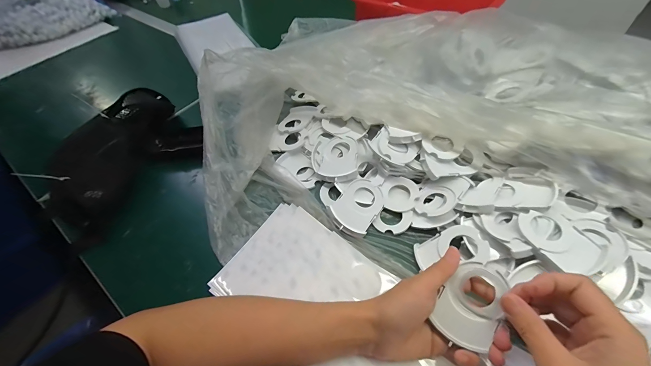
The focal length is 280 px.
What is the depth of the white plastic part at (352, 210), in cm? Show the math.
Edges: (373, 184), (344, 227)
Actual span ≈ 7.0 cm
Apparent span = √((373 − 344)² + (227 − 184)²) = 52 px
Distance from the camera = focal length × actual span ÷ apparent span = 280 × 7.0 ÷ 52 = 37.7 cm
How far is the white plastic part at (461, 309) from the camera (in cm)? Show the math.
Edges: (487, 268), (454, 344)
Actual span ≈ 7.8 cm
Apparent span = √((487 − 454)² + (344 − 268)²) = 83 px
Distance from the camera = focal length × actual span ÷ apparent span = 280 × 7.8 ÷ 83 = 26.3 cm
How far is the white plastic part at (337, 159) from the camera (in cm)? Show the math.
Edges: (316, 147), (358, 147)
Actual span ≈ 6.3 cm
Apparent span = 358 − 316 = 42 px
Distance from the camera = focal length × actual span ÷ apparent span = 280 × 6.3 ÷ 42 = 42.0 cm
